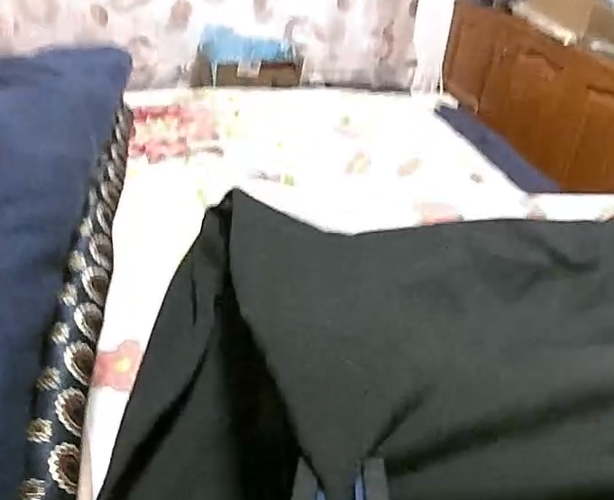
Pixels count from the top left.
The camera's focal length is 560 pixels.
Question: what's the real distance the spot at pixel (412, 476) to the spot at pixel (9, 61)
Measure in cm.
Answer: Around 27 centimetres.

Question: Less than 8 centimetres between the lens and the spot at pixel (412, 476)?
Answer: No.

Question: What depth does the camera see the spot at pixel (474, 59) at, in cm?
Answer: Around 205 centimetres.

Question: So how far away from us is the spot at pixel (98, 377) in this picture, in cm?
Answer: Around 22 centimetres.

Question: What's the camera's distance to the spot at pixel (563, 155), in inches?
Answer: Around 65 inches.

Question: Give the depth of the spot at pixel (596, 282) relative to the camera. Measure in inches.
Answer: Around 11 inches.

